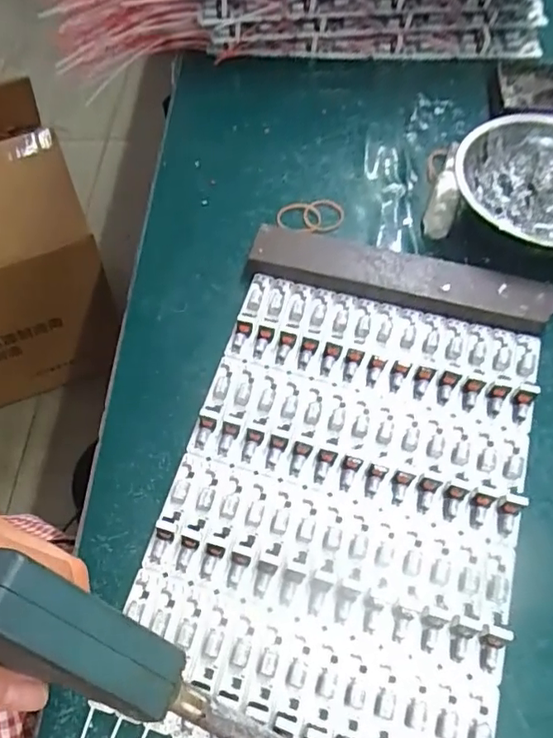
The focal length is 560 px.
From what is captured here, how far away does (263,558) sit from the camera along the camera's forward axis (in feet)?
0.95

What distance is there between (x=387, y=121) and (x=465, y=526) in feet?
1.10

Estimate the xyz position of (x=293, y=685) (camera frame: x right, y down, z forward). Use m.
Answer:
(0.009, 0.158, 0.263)

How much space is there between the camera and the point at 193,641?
0.874ft

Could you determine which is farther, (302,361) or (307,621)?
(302,361)

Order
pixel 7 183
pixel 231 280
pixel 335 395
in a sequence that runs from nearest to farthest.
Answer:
pixel 335 395 < pixel 231 280 < pixel 7 183

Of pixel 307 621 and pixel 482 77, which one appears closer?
pixel 307 621

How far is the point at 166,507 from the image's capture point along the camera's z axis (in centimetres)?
31.0

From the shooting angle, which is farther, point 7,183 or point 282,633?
point 7,183

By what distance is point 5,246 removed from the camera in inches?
34.42

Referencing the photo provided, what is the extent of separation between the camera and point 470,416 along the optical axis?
364mm

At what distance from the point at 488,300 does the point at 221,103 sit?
29.7 centimetres

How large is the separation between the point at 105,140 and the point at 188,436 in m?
1.35

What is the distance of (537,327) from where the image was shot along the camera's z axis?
398mm

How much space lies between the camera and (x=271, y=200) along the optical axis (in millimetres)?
461

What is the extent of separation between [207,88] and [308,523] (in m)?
0.41

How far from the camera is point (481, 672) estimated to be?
0.914 ft

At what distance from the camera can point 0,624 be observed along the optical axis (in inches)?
6.06

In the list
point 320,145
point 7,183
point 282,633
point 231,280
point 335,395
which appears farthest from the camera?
point 7,183

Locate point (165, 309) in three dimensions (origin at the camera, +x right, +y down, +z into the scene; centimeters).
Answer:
(-7.8, -3.9, 39.7)

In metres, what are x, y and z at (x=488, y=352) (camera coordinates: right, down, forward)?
(0.131, -0.006, 0.387)

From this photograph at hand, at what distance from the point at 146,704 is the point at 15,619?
0.185 feet

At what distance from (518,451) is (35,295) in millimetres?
822
